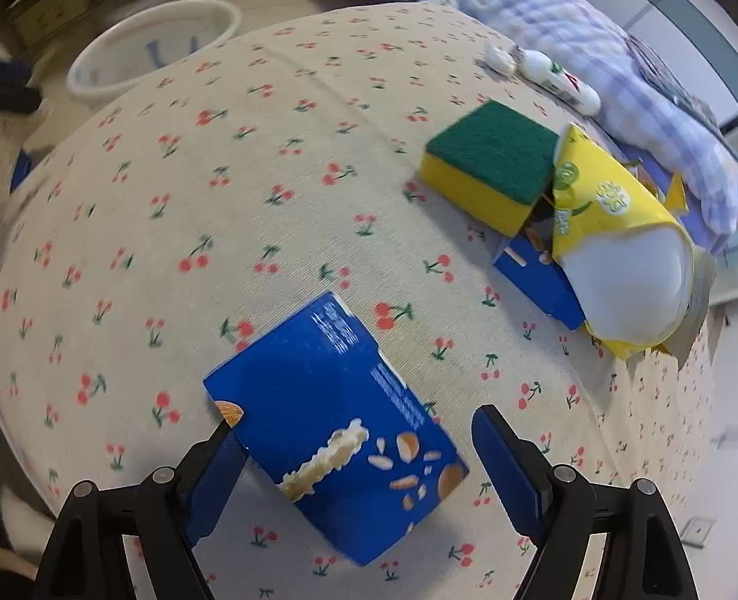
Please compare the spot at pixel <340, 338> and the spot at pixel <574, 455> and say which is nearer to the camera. the spot at pixel <340, 338>
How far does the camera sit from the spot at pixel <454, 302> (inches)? 5.9 inches
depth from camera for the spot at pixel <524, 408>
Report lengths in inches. 5.7 inches
